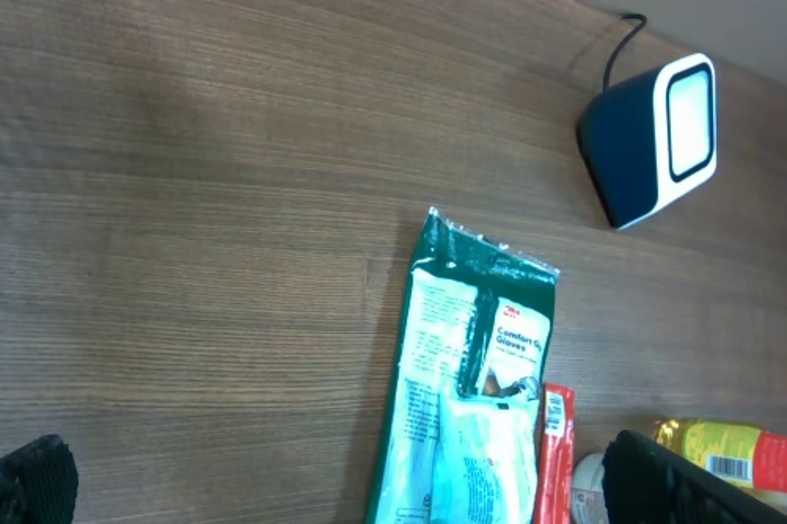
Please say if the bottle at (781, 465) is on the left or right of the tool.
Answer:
The answer is right.
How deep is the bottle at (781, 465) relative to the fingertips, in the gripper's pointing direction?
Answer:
The bottle at (781, 465) is 19.8 centimetres ahead.
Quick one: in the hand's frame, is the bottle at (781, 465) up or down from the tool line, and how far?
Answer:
Shift 20.4 centimetres down.
